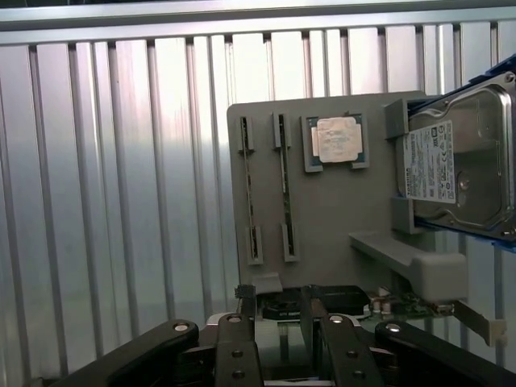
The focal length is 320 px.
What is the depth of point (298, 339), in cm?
34.2
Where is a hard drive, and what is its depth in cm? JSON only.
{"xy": [455, 152], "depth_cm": 22.8}
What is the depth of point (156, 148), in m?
0.329
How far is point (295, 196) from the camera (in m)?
0.325
